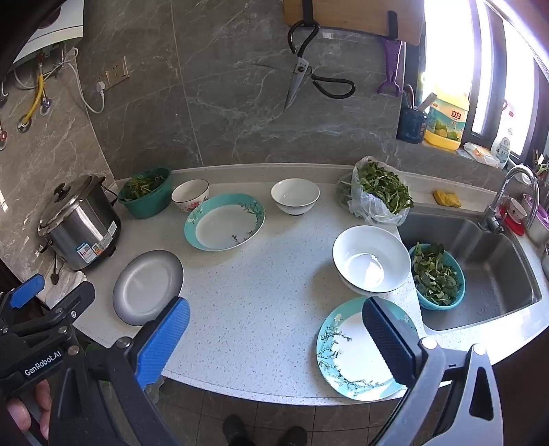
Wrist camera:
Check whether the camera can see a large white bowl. yes
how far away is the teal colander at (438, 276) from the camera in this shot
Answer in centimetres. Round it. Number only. 53
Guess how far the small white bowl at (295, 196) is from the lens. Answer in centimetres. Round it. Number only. 59
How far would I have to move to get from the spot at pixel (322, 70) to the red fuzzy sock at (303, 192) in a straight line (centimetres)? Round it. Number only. can't see any red fuzzy sock
